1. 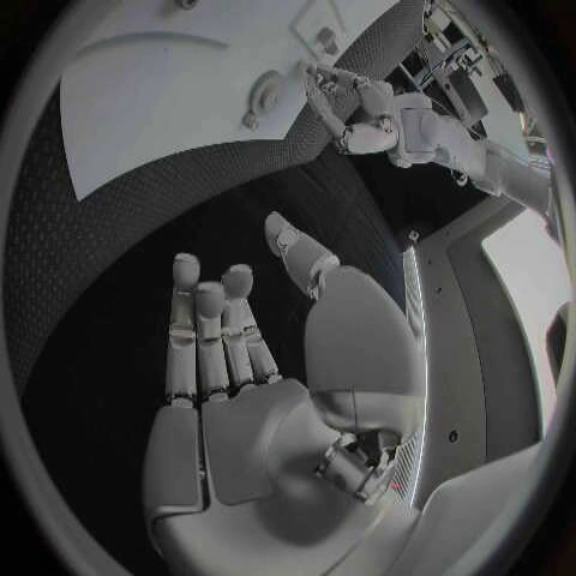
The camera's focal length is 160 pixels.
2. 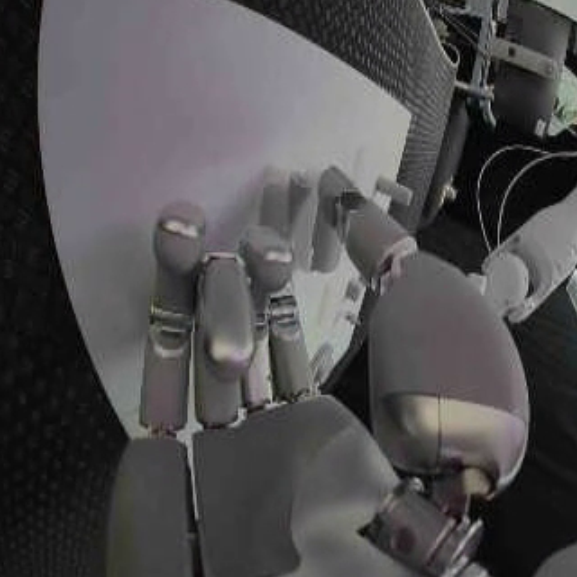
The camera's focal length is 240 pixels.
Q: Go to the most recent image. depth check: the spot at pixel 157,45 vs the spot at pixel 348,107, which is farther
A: Of the spot at pixel 157,45 and the spot at pixel 348,107, the one sitting further away is the spot at pixel 348,107.
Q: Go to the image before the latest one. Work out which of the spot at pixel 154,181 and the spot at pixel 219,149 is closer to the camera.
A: Between the spot at pixel 154,181 and the spot at pixel 219,149, the lens is nearest to the spot at pixel 154,181.
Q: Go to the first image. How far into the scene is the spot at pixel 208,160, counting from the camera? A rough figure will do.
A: Seen from the camera, the spot at pixel 208,160 lies at a depth of 216 millimetres.
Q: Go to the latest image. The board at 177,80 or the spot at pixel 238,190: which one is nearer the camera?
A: Of the board at 177,80 and the spot at pixel 238,190, the camera is closer to the board at 177,80.
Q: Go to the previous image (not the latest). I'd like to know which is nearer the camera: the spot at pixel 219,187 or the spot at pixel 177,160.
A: Comparing the spot at pixel 219,187 and the spot at pixel 177,160, the smaller distance from the camera belongs to the spot at pixel 177,160.
